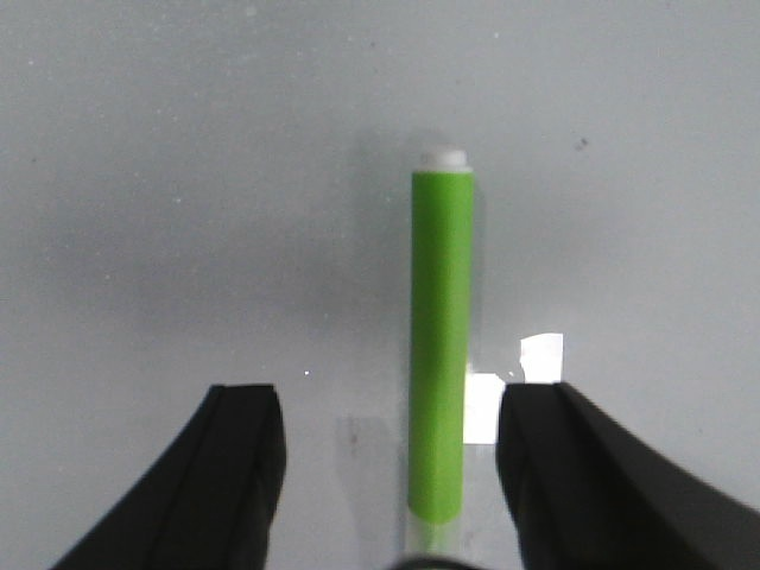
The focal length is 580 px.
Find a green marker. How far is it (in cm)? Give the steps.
Pixel: (442, 183)
Endpoints: (438, 524), (443, 150)
Size in the image = √((443 - 438)² + (524 - 150)²) = 374 px
True size ≈ 10.7 cm
Depth = focal length · true size / size in the image = 580 · 10.7 / 374 = 16.6 cm
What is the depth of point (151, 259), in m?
0.166
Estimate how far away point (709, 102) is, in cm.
15.6
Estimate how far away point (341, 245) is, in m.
0.164
